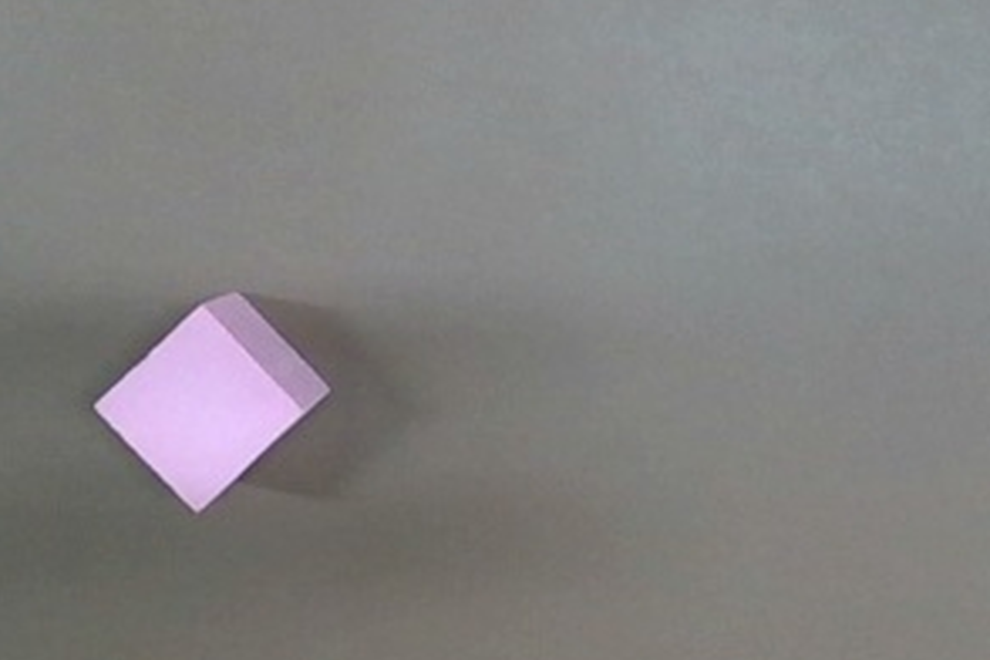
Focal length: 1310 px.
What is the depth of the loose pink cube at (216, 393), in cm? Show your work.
Physical size: about 7.6 cm
Endpoints: (142, 464), (280, 334)
Size in the image = sqrt((280 - 142)^2 + (464 - 334)^2) = 190 px
Distance from the camera = focal length * physical size / size in the image = 1310 * 7.6 / 190 = 52.4 cm
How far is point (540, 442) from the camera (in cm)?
58.5
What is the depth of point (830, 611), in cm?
60.1
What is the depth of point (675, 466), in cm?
58.9
